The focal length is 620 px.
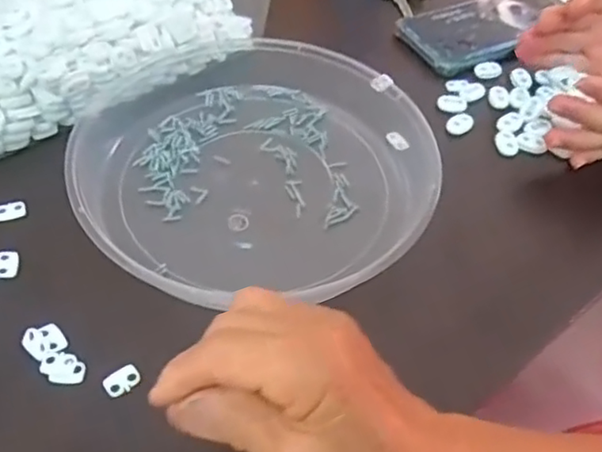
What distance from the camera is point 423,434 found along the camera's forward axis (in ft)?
0.760

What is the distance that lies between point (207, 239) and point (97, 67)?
0.506 ft

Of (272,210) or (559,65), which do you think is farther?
(559,65)

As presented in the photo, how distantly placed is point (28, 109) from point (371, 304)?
0.273 metres

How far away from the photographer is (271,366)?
219 millimetres

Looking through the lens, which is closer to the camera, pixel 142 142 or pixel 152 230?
pixel 152 230

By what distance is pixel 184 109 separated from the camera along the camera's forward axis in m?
0.473

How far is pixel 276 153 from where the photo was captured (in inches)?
17.72

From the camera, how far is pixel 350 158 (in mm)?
454

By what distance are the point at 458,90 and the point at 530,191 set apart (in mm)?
100

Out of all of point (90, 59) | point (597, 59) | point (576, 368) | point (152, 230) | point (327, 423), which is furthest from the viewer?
point (576, 368)

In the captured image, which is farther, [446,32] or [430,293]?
[446,32]

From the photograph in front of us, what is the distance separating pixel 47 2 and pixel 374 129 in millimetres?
276

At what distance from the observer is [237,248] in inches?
15.57

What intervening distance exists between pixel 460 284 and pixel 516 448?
165mm

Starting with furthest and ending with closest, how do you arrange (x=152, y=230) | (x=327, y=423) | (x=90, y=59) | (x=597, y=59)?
(x=597, y=59) → (x=90, y=59) → (x=152, y=230) → (x=327, y=423)

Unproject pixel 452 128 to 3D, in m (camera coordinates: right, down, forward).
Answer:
(0.115, -0.074, 0.481)

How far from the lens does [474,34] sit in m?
0.550

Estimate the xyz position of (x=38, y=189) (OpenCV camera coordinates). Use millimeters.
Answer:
(-178, -24, 416)

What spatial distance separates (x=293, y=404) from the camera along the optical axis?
0.218 meters

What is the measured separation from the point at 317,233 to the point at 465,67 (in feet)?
0.732

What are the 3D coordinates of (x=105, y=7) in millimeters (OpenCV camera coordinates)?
(-153, -171, 481)

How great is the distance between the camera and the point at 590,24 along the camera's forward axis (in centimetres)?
50.5
